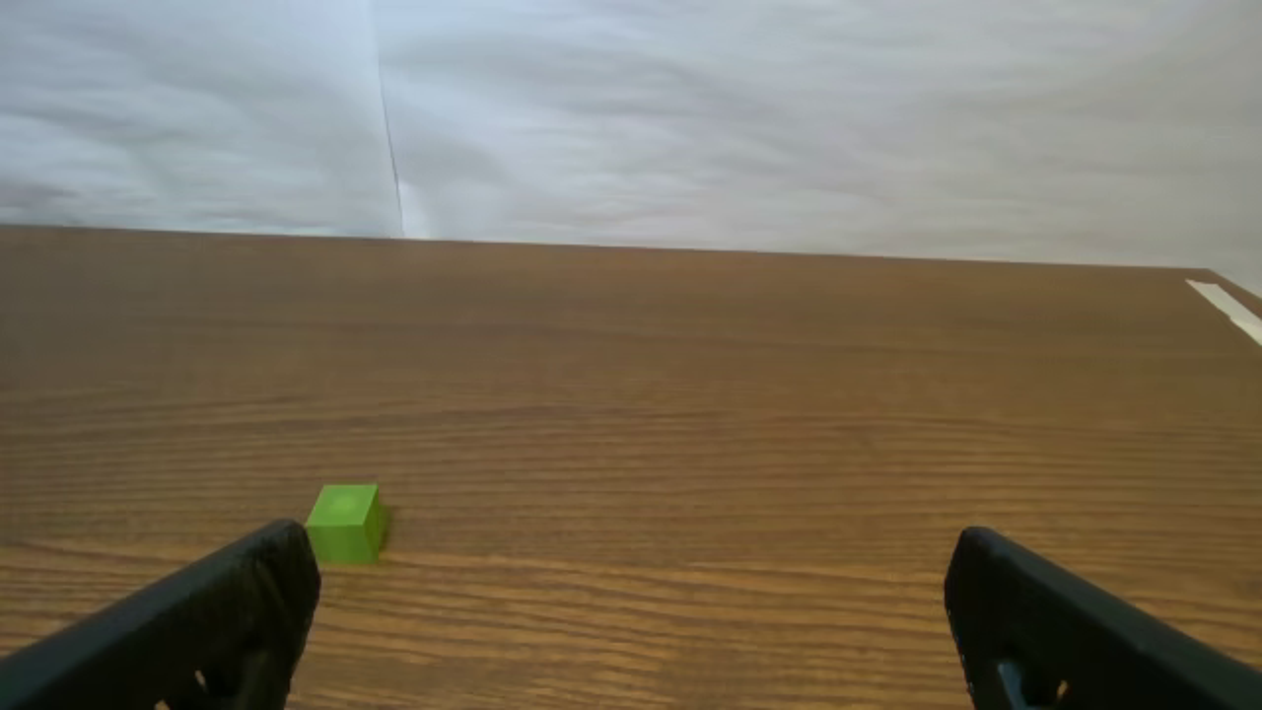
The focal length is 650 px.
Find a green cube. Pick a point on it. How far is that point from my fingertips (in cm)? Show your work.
Where the fingertips would meet: at (630, 560), depth: about 9.9 cm
Green cube: at (348, 523), depth: about 29.6 cm
Forward = object depth - fingertip depth = 29.6 - 9.9 = 19.7 cm
Right of the fingertips: about -12.9 cm
Down from the fingertips: about 4.4 cm
Distance = sqrt(forward^2 + right^2 + down^2) = sqrt(19.7^2 + (-12.9)^2 + 4.4^2) = 24.0 cm
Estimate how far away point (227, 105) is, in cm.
57.8
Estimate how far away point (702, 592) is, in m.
0.30
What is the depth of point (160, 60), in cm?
55.8
